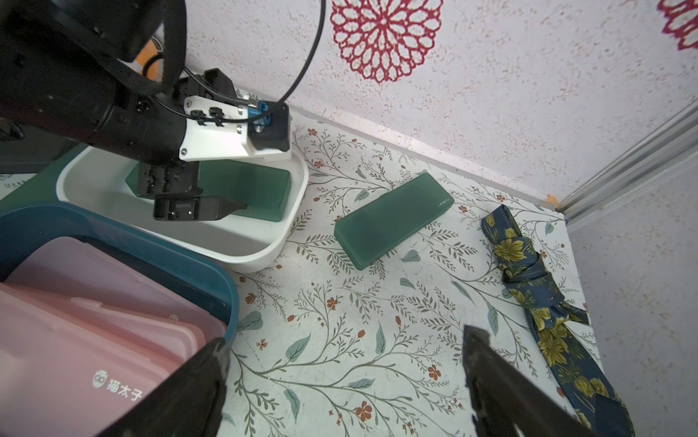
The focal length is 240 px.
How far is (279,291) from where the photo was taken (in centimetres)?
29.8

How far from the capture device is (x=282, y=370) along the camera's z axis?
0.256 meters

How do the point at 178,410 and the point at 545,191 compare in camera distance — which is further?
the point at 545,191

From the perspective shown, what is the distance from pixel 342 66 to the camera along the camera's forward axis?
442mm

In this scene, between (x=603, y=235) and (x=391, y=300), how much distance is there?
0.421m

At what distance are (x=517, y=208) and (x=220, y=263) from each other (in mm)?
494

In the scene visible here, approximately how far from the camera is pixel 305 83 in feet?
1.597

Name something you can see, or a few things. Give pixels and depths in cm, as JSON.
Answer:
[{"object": "blue floral cloth strip", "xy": [529, 272], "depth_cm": 32.9}, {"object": "blue bin", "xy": [151, 242], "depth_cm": 23.8}]

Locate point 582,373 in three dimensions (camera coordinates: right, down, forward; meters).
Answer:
(0.293, 0.185, 0.302)

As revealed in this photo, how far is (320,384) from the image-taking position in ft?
0.844

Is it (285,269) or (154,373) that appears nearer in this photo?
(154,373)

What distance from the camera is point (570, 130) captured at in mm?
408

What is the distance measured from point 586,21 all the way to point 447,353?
1.418 feet

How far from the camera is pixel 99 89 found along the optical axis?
156 mm

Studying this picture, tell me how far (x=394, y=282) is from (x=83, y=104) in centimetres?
32.9

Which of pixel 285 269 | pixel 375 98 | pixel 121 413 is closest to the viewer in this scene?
pixel 121 413

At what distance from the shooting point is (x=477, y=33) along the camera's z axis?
1.162ft

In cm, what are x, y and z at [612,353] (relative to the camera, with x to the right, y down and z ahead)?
(40.0, 19.5, 36.5)
